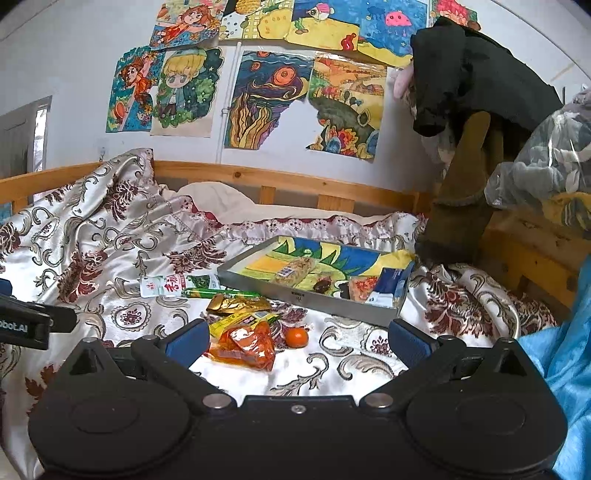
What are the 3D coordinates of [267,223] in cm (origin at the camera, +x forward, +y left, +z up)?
(80.0, 9.2, 9.2)

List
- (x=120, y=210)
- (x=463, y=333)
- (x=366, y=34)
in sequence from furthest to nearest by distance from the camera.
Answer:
(x=366, y=34) → (x=120, y=210) → (x=463, y=333)

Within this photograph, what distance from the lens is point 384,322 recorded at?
1.355 feet

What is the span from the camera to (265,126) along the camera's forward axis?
879 mm

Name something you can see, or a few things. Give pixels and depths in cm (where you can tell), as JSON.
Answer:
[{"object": "dark sweet", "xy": [322, 285]}, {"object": "small orange fruit", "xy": [296, 337], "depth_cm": 38.9}, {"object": "blue-and-white box", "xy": [392, 281], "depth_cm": 48.9}, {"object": "biscuit pack", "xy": [294, 270], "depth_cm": 53.8}, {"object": "red-patterned packet", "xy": [362, 286], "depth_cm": 50.2}, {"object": "orange wrapper", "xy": [246, 345], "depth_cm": 32.7}]

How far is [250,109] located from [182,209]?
426 millimetres

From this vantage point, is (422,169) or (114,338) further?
(422,169)

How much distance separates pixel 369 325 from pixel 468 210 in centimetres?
30.8

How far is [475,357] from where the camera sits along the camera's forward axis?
0.073 metres

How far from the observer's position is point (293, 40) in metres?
0.756

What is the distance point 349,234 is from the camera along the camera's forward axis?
2.506ft

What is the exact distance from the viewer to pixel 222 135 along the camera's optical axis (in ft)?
2.918

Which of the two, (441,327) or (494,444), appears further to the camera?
(441,327)

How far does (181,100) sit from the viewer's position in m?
0.842

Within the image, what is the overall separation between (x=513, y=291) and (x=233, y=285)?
0.550 m

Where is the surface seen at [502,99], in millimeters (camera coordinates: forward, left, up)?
(391, -427, 324)

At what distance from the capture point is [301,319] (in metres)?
0.440

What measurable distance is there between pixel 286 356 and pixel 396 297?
20.5 centimetres
